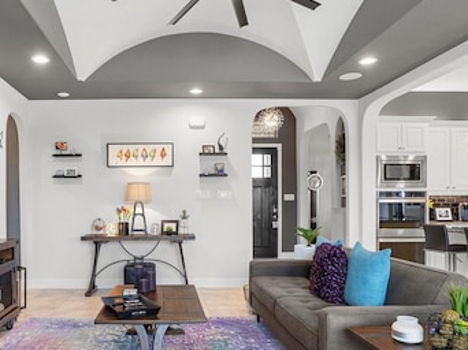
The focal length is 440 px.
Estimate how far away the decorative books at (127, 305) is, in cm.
287.0
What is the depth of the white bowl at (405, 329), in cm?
198.1
